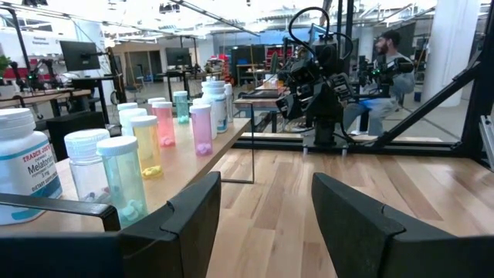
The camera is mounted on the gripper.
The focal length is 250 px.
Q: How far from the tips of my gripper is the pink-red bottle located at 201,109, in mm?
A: 208
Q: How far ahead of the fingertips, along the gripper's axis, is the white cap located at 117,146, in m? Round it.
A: 0.05
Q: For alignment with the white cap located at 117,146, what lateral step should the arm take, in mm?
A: left: 96
